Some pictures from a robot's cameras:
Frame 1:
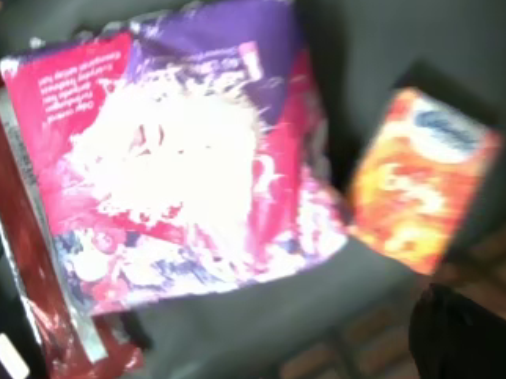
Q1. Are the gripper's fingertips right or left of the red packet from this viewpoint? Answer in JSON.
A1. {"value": "right"}

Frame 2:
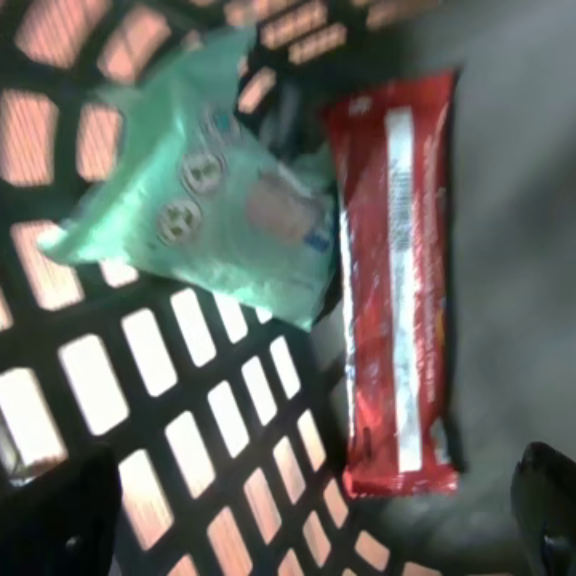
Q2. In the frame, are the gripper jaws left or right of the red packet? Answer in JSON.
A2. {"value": "left"}

